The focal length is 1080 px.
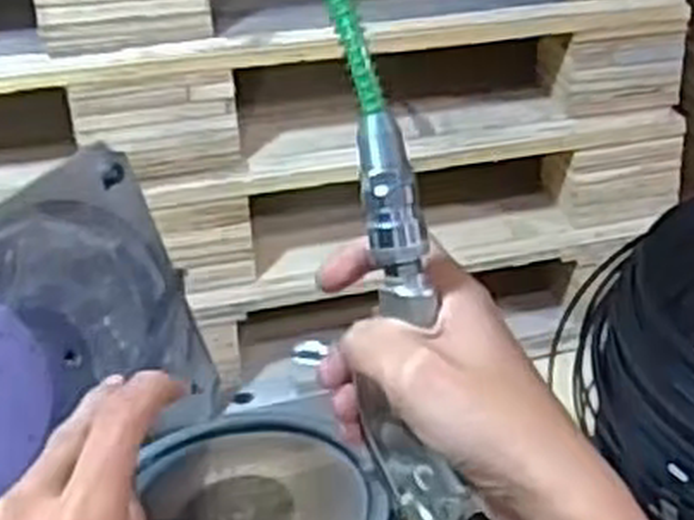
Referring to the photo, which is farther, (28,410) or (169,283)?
(169,283)

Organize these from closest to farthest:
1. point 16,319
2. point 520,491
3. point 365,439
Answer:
point 520,491 → point 365,439 → point 16,319

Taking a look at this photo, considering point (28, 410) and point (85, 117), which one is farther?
point (85, 117)

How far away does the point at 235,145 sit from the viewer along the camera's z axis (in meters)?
1.004

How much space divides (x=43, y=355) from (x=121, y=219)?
83 millimetres

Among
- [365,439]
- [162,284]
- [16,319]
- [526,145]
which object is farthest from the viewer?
[526,145]

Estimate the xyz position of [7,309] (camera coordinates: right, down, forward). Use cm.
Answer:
(-15.8, 2.3, 53.5)

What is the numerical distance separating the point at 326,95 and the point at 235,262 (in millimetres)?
211

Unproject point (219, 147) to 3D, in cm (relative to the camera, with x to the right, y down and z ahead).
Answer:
(-11.3, -10.3, 100.1)

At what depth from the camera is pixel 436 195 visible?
1.200 m

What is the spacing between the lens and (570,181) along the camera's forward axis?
1.099 meters

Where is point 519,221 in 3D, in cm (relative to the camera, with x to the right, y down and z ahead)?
(18.5, -4.1, 114.4)

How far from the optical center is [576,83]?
1.037 meters

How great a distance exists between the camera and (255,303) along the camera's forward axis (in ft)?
3.506

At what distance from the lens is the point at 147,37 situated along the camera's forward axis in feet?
3.079

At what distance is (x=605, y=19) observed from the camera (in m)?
1.010

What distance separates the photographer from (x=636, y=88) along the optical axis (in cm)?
105.3

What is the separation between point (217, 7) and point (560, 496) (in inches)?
26.54

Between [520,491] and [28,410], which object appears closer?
[520,491]

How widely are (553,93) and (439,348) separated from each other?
2.332 ft

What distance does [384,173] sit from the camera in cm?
41.3

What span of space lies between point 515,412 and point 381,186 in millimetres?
99

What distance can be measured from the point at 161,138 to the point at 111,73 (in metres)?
0.070
